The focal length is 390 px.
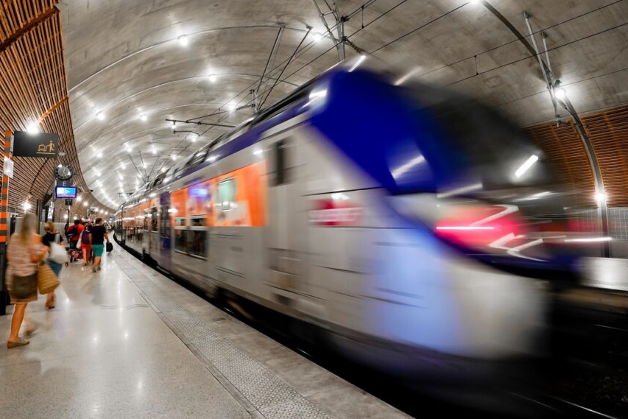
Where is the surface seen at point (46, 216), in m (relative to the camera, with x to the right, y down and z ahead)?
(-13.50, 0.36, 19.90)

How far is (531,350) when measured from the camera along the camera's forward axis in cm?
276

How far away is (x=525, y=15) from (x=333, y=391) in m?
12.5

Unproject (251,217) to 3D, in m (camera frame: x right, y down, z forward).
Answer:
(-0.83, 0.11, 5.20)

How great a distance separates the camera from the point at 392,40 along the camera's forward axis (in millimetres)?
13901

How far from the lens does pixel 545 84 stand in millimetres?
13260

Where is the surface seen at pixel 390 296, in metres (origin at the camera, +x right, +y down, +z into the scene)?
(0.60, 0.68, 3.04)

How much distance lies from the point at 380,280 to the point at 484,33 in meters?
12.4

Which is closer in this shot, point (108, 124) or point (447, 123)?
point (447, 123)

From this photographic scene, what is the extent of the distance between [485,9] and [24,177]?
16.1 m

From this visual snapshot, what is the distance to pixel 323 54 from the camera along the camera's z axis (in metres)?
15.6

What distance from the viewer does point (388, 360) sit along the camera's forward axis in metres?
3.18

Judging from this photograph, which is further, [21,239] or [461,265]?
[21,239]

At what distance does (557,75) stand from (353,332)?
13.7m

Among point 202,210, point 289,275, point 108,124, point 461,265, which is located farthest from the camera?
point 108,124

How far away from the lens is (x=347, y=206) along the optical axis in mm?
3395

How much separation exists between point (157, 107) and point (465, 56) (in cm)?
1562

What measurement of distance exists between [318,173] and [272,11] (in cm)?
1114

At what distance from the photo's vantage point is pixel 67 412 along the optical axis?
9.48 feet

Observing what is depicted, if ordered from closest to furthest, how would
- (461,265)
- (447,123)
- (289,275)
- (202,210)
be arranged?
1. (461,265)
2. (447,123)
3. (289,275)
4. (202,210)

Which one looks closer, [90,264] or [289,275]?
[289,275]

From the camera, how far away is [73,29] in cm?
961

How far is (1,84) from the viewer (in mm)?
7644
